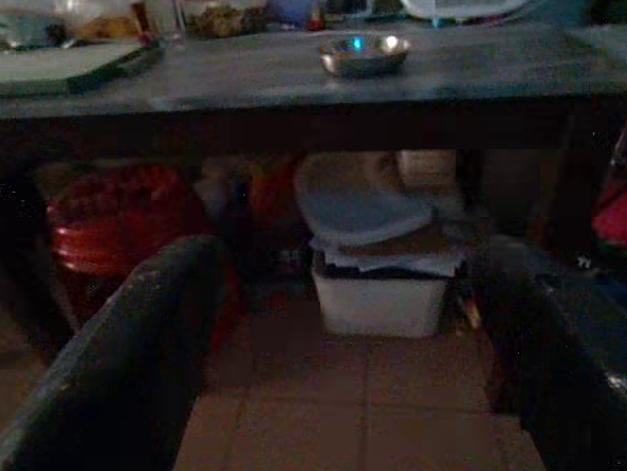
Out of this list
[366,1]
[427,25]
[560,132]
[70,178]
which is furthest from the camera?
[70,178]

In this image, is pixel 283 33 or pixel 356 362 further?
pixel 356 362

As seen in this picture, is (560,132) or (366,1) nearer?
(560,132)

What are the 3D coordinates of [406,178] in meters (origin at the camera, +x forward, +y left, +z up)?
(1.074, -0.235, 0.145)

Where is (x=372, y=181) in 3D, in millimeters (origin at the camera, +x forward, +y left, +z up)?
(1093, -152, 139)

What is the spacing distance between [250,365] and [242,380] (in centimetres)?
4.0

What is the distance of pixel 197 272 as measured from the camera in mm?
82

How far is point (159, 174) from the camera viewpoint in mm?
910

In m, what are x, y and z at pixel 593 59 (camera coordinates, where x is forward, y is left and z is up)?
(0.501, -0.338, 0.212)

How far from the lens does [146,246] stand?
797 millimetres

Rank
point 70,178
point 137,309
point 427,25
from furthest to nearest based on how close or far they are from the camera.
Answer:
1. point 70,178
2. point 427,25
3. point 137,309

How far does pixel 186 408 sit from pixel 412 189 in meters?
1.023

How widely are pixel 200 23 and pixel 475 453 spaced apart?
1001 mm

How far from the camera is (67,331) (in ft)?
3.143

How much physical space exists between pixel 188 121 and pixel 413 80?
276 millimetres

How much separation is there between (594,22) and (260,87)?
33.44 inches

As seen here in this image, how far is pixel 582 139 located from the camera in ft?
1.609

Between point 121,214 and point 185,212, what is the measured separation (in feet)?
0.403

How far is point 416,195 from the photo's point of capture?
1030 millimetres

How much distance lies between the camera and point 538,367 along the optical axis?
0.070 m

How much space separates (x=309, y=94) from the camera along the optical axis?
48.6 centimetres

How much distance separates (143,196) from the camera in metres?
0.849
